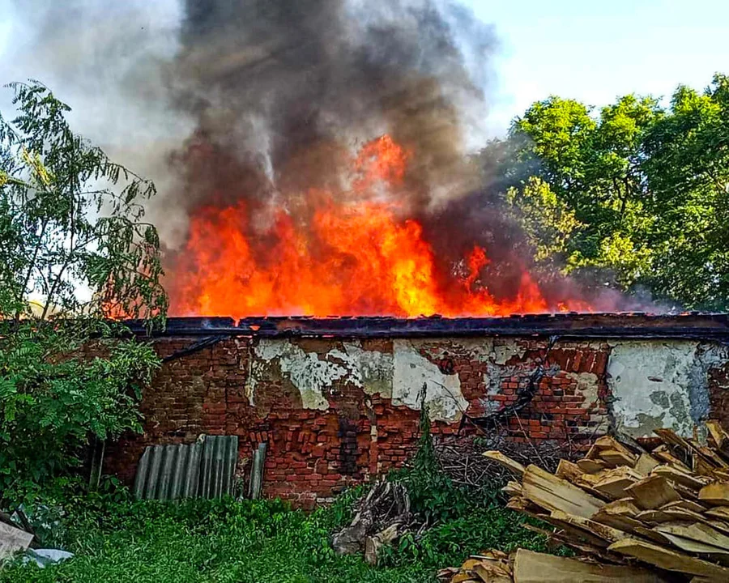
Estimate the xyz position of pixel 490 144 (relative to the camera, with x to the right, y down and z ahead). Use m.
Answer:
(4.09, -4.77, 20.77)

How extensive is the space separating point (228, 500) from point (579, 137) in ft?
56.5

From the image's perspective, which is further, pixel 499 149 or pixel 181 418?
pixel 499 149

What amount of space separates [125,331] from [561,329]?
5.79 metres

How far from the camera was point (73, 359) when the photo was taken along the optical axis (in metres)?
7.34

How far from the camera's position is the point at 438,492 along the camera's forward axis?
7254 millimetres

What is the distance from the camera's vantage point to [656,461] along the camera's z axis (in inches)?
225

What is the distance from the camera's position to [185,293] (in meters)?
14.4

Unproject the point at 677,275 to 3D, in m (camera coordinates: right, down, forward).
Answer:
(8.86, -0.45, 18.11)

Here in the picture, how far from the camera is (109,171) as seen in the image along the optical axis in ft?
25.1

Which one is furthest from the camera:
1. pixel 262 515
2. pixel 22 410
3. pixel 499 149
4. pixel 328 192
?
pixel 499 149

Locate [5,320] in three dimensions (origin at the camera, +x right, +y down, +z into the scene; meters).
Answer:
(-3.98, 0.32, 7.08)

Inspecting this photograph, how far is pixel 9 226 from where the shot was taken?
22.9 ft

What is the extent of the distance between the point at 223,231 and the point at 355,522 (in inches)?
384

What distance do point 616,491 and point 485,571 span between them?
1217mm

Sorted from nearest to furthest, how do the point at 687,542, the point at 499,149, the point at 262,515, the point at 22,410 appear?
the point at 687,542, the point at 22,410, the point at 262,515, the point at 499,149

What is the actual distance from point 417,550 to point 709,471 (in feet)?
9.47

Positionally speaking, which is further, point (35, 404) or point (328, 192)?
point (328, 192)

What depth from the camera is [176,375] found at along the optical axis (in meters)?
8.94

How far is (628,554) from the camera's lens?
14.5 feet

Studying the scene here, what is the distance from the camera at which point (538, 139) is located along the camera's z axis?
20.8 meters

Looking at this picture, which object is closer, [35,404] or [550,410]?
[35,404]

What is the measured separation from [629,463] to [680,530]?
5.16ft
